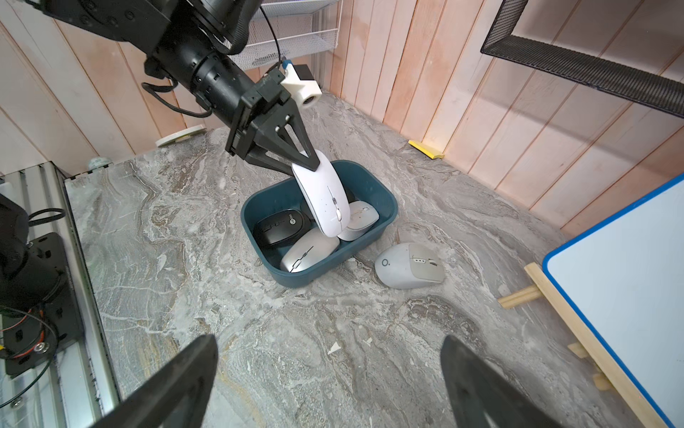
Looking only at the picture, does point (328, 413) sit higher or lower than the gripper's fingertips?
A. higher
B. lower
B. lower
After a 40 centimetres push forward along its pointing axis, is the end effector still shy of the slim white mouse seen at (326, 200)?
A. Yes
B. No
B. No
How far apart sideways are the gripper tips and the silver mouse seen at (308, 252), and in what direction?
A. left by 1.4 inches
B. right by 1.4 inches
A. left by 1.4 inches
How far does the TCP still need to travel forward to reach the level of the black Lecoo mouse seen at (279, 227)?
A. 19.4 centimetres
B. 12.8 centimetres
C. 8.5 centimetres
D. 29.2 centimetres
D. 29.2 centimetres
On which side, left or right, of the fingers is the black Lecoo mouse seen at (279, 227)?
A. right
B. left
B. left
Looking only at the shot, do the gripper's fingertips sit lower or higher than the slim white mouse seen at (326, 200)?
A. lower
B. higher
A. lower
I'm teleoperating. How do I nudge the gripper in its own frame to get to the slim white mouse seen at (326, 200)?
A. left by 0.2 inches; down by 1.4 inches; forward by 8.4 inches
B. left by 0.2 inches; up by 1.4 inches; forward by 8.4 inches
A. left by 0.2 inches; down by 1.4 inches; forward by 8.4 inches
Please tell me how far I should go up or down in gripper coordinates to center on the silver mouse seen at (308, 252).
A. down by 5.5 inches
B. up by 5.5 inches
A. down by 5.5 inches
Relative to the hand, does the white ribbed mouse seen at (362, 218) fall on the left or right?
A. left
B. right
B. right
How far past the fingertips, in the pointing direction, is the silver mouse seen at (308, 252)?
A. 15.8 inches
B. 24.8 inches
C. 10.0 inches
C. 10.0 inches
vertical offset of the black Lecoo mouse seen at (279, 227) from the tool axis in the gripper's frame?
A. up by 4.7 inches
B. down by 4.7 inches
B. down by 4.7 inches
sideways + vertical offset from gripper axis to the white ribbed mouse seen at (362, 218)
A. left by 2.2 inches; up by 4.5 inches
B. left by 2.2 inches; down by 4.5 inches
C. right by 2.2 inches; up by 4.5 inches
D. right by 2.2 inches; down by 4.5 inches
D. right by 2.2 inches; down by 4.5 inches
